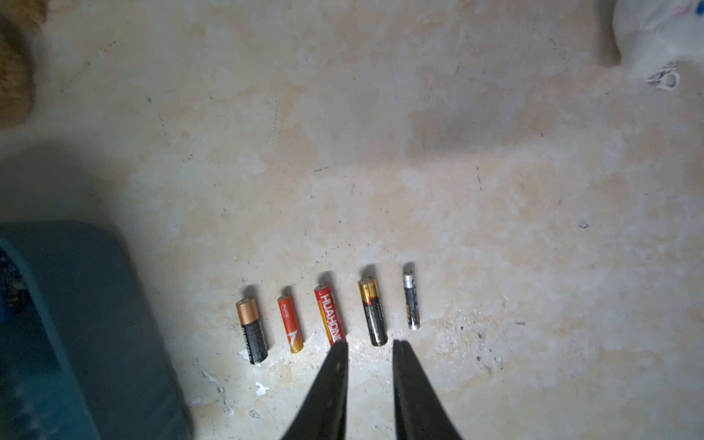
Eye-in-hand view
Q: how far are the fingertips from the dark battery at x=367, y=283? around 9.4cm
Measured only along the gripper's pointing direction, how far away from the fingertips is the thin silver-blue battery at x=409, y=278? around 8.9cm
How far should the hand move laterally to line up with the thin silver-blue battery at x=409, y=278? right by 3.4cm
